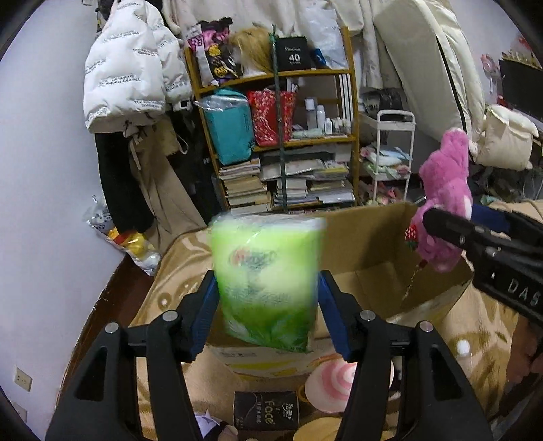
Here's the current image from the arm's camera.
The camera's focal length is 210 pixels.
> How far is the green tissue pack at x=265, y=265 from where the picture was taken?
87 mm or so.
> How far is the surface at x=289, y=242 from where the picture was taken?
83 mm or so.
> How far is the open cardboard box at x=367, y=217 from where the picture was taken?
241 mm or so.
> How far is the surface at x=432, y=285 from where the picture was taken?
183 mm or so.
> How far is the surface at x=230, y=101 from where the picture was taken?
729 mm or so.
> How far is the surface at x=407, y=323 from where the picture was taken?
131 mm or so.
